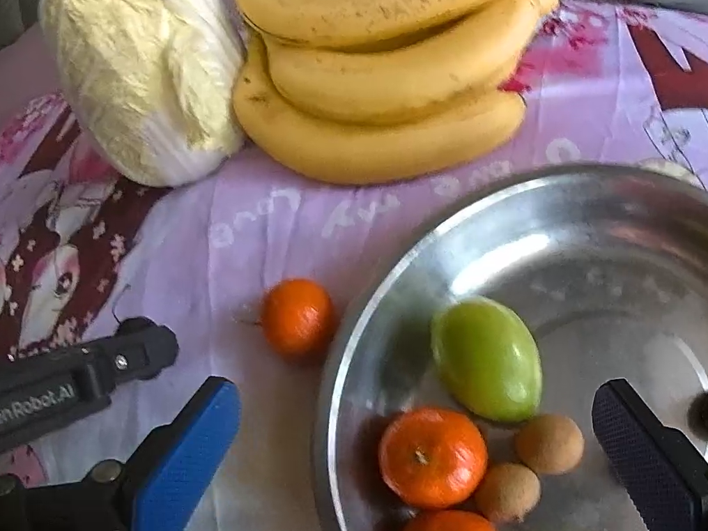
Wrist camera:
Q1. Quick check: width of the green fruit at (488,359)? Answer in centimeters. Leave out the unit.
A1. 3.9

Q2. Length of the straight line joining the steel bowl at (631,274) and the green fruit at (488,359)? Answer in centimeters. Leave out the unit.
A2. 9.4

